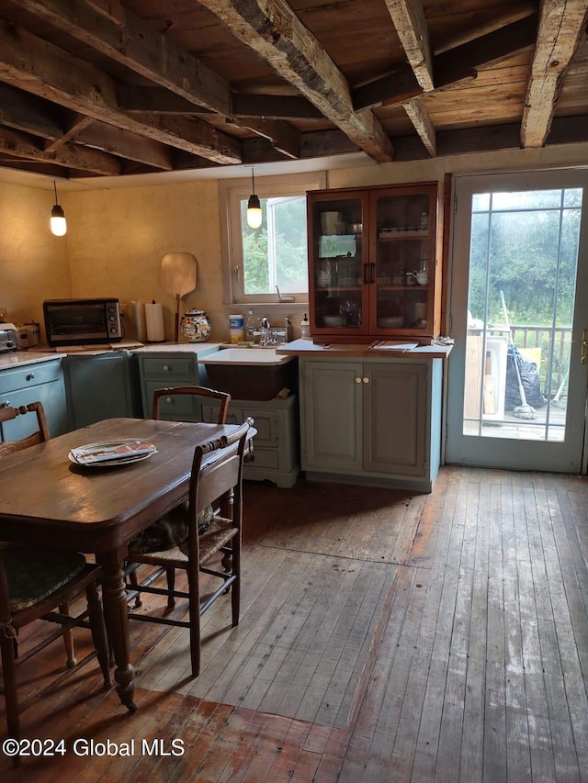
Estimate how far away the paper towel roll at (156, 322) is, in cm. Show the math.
Opposite edges: (152, 301), (155, 343)
Physical size ≈ 33.0 cm
Size in pixels = sqrt((155 - 152)^2 + (343 - 301)^2) = 42 px
Focal length ≈ 560 px
Distance = focal length * physical size / size in pixels = 560 * 33.0 / 42 = 440.0 cm
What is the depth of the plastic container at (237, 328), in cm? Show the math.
Opposite edges: (236, 314), (237, 343)
Physical size ≈ 22.2 cm
Size in pixels = sqrt((237 - 236)^2 + (343 - 314)^2) = 29 px
Distance = focal length * physical size / size in pixels = 560 * 22.2 / 29 = 428.7 cm
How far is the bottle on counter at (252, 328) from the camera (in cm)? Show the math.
Opposite edges: (250, 310), (252, 343)
Physical size ≈ 25.4 cm
Size in pixels = sqrt((252 - 250)^2 + (343 - 310)^2) = 33 px
Distance = focal length * physical size / size in pixels = 560 * 25.4 / 33 = 431.0 cm
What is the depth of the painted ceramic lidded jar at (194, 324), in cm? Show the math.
Opposite edges: (196, 309), (196, 343)
Physical size ≈ 26.0 cm
Size in pixels = 343 - 309 = 34 px
Distance = focal length * physical size / size in pixels = 560 * 26.0 / 34 = 428.2 cm
